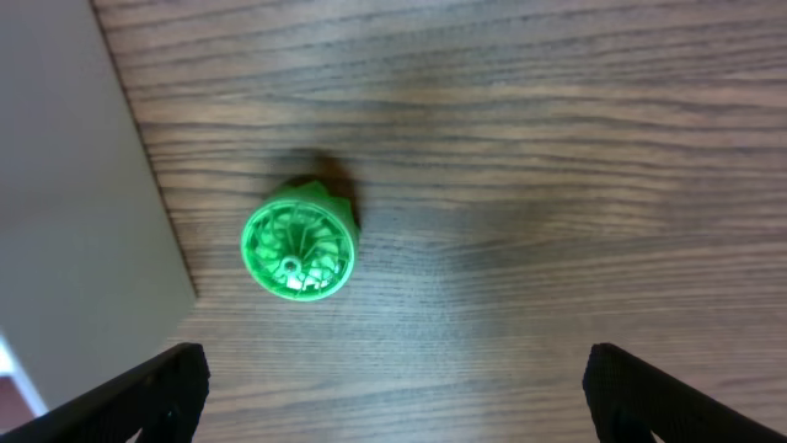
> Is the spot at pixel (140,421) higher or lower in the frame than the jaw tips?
lower
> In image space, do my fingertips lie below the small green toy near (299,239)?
yes
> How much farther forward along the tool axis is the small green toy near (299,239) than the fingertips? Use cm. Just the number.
7.9
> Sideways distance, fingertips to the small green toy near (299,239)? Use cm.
left by 3.9
